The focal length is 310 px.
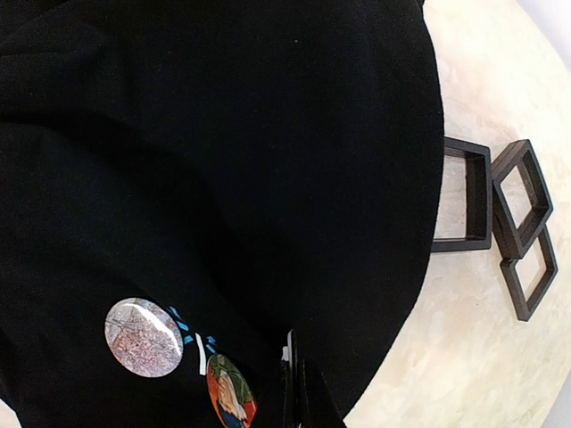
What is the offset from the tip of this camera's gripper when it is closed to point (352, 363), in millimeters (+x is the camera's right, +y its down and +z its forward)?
(31, 20, 42)

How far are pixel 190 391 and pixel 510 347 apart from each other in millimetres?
263

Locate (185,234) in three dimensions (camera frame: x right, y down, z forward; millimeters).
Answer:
(-45, 8, 127)

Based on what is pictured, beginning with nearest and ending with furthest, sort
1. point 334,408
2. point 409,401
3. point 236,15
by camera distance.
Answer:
point 334,408 < point 236,15 < point 409,401

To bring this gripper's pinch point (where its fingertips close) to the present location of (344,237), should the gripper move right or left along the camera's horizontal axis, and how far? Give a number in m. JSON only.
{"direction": "right", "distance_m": 0.024}

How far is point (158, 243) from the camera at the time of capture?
4.76 inches

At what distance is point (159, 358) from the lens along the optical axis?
128 mm

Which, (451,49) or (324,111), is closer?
(324,111)

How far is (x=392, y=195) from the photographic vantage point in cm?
13.7

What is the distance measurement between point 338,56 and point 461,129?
0.118m

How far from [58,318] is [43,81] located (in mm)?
117

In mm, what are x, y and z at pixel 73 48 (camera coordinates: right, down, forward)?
(-106, -82, 109)

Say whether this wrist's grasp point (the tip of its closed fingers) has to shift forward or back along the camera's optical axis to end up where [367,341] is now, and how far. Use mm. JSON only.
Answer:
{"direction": "forward", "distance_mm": 43}

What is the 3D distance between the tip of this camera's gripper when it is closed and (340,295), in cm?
4.7

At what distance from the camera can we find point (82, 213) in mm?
113

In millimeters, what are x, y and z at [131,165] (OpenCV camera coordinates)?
(-71, -22, 124)

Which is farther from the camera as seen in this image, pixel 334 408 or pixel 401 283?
pixel 401 283

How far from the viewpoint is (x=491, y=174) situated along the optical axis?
0.173 m

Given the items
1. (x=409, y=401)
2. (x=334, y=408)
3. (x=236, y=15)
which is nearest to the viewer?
(x=334, y=408)

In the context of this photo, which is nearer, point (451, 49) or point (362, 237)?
point (362, 237)

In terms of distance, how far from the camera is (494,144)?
198 mm

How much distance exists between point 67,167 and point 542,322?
15.54 inches

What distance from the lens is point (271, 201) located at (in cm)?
13.0

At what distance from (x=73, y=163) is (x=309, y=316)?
12.6 centimetres

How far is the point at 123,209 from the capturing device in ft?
0.388

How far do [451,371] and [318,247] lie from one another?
163 millimetres

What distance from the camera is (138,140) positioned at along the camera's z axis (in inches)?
4.94
